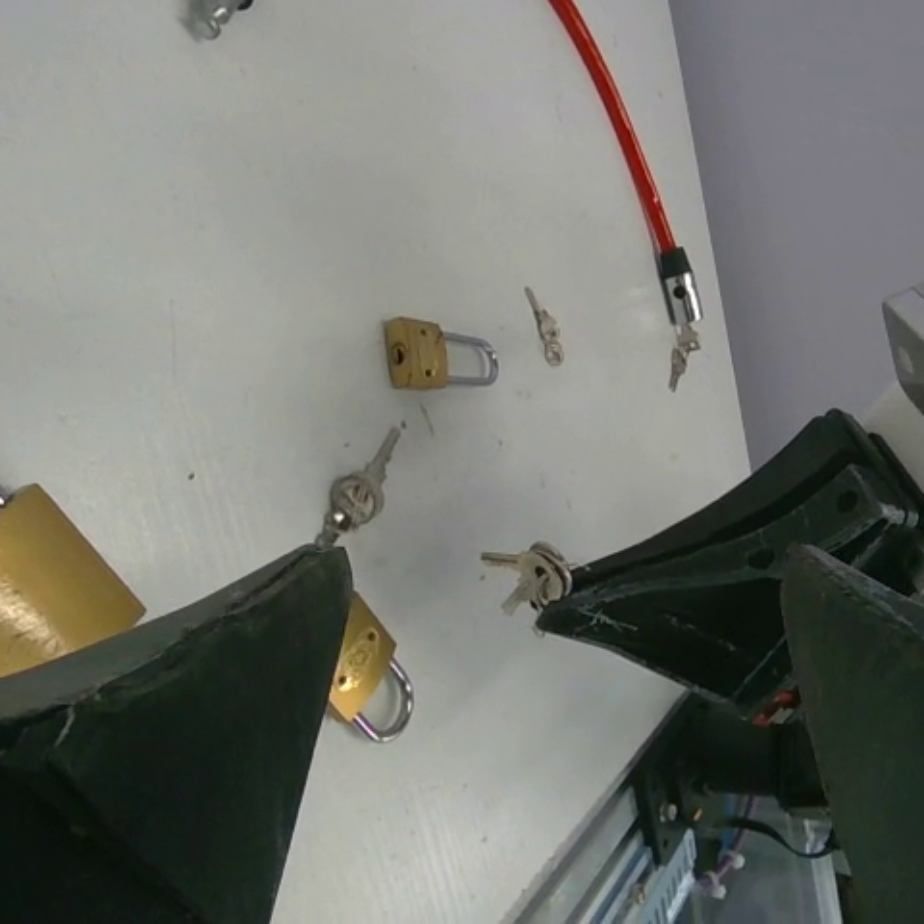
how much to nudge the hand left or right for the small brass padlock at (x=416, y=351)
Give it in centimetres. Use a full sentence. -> For the fingers to line up with the small brass padlock at (x=416, y=351), the hand should shift 6.4 centimetres left.
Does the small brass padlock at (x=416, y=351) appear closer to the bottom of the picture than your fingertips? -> No.
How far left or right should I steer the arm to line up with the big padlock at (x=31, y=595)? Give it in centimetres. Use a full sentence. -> The TCP must translate sideways to align with the big padlock at (x=31, y=595), by 12.9 centimetres left.
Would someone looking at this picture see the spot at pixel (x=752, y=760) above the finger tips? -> No.
